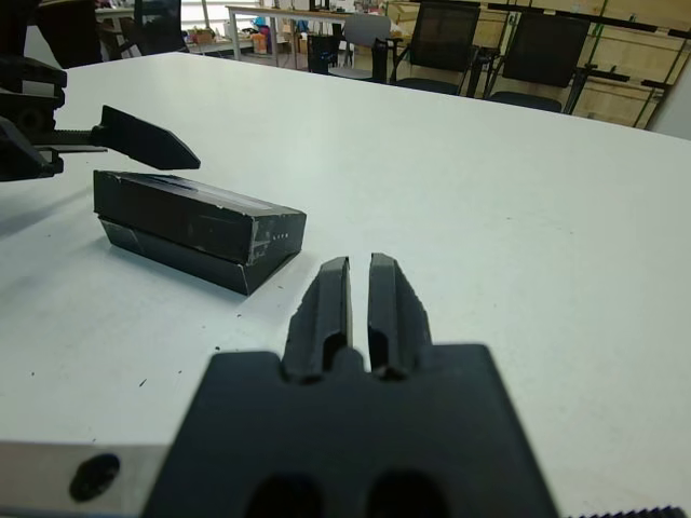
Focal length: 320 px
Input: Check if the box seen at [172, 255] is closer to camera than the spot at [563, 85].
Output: yep
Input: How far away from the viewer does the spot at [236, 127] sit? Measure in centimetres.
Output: 37.1cm
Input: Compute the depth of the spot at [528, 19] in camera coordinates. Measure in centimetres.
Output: 166.9cm
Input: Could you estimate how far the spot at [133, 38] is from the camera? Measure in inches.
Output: 71.8in
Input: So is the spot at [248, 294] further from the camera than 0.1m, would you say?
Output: yep
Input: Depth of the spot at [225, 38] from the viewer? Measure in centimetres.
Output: 300.9cm
